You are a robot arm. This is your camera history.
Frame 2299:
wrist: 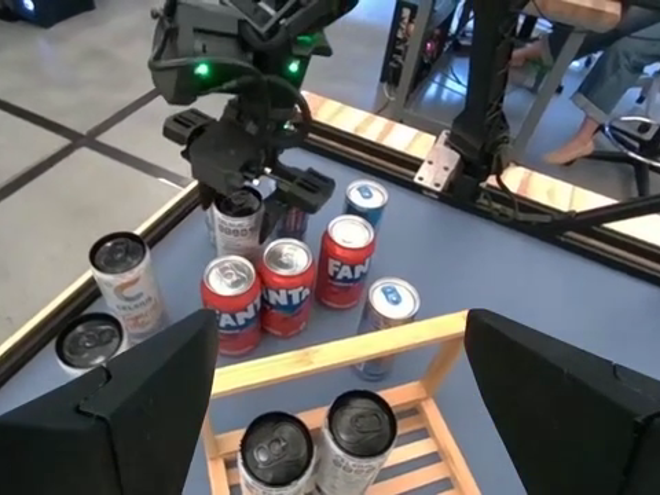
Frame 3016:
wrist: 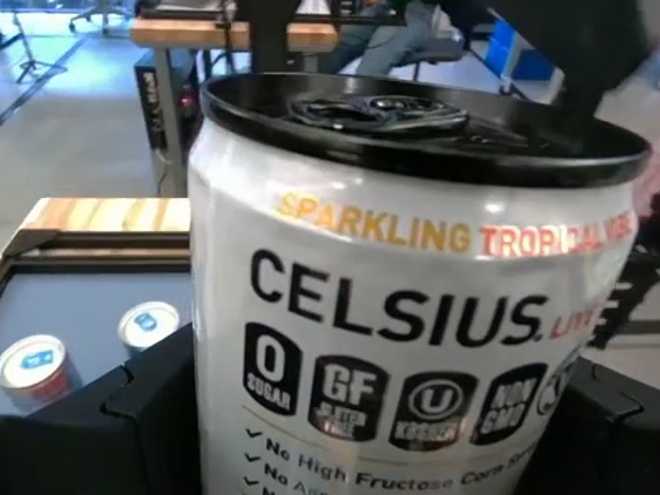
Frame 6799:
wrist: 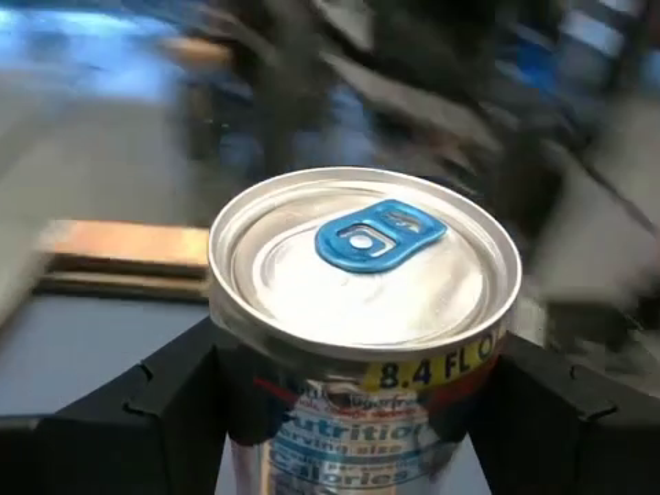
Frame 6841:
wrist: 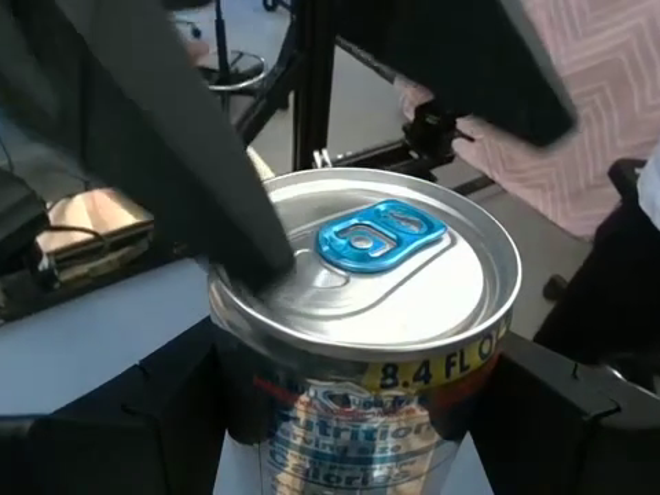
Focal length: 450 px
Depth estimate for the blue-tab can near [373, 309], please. 8.4 centimeters
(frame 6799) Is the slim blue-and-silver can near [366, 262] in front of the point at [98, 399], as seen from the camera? No
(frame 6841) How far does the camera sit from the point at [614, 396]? 6.6 centimeters
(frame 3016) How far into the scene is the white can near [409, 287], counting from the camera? 4.8 centimeters
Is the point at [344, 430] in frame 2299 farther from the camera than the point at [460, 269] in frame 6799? Yes
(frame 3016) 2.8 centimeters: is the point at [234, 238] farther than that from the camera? Yes
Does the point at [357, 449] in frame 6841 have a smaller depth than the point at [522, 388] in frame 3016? No
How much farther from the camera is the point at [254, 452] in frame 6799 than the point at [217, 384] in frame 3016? 2.7 centimeters
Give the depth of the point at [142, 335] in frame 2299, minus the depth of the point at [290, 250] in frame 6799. 38.5 centimeters
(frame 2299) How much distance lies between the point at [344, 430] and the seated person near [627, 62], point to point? 220.3 centimeters
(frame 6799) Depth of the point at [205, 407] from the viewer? 7.4 centimeters
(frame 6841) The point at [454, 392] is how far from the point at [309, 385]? 2.8 centimeters
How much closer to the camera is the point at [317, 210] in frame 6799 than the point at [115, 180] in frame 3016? 204.1 centimeters
